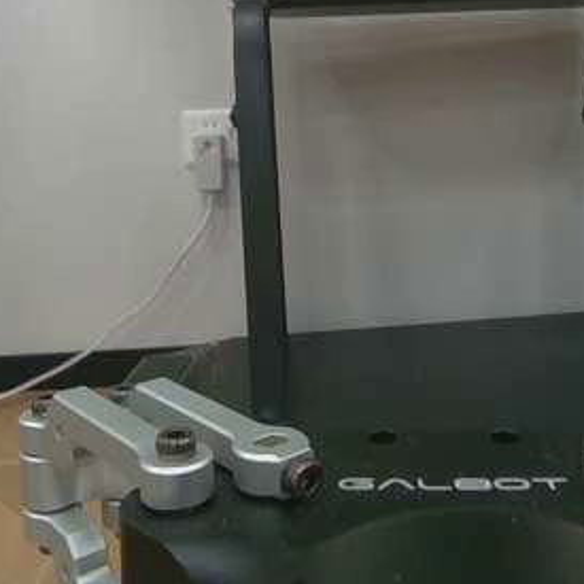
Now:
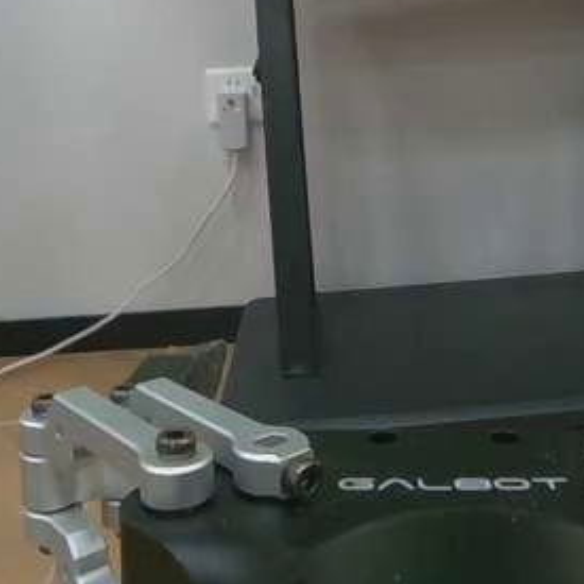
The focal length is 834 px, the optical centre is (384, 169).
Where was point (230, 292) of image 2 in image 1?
[203, 330]
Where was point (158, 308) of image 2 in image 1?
[130, 347]
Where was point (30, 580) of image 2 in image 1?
out of view
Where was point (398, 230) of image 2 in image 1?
[370, 272]
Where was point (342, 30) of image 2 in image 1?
[319, 75]
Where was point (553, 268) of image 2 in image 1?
[522, 311]
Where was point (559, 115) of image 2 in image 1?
[529, 161]
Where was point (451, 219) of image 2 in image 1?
[422, 262]
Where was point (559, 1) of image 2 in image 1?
[531, 50]
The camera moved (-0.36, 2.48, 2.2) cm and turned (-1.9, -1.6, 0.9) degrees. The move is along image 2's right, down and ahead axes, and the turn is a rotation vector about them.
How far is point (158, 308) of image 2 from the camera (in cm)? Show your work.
Match in image 1: (130, 347)
Lens distortion: small
Without the rotation = (130, 347) rotated by (1.9, 1.6, -0.9) degrees = (159, 321)
Parallax in y = 321 - 308 = 13 px
Pixels from centre = 321 - 169 = 152 px
Depth = (focal length * move down - pixels from centre * move ahead) / parallax = (834 * 2.48 - 152 * 2.2) / 13 = (2068.32 - 334.4) / 13 = 1733.92 / 13 = 133.4 cm
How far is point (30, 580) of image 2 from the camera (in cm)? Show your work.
Match in image 1: out of view, so can't triangulate
Depth by eye ≈ 78.3 cm
